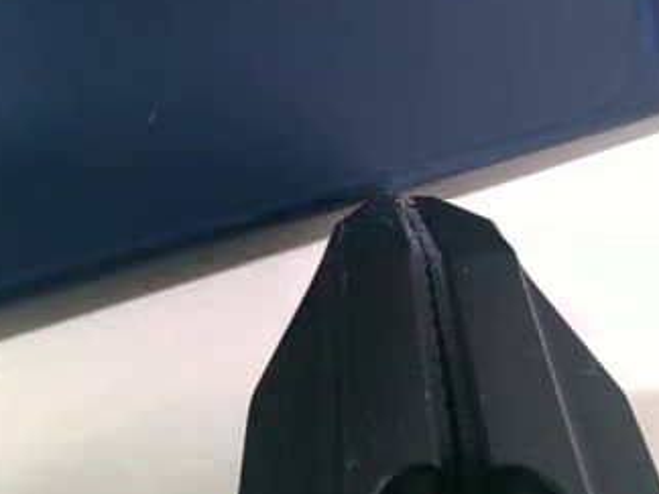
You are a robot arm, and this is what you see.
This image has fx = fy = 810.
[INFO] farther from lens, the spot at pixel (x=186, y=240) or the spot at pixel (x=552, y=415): The spot at pixel (x=186, y=240)
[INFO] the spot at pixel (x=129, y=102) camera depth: 9 cm
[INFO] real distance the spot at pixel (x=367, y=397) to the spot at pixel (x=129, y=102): 5 cm
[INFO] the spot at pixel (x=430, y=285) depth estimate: 7 cm
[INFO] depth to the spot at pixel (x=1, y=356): 10 cm
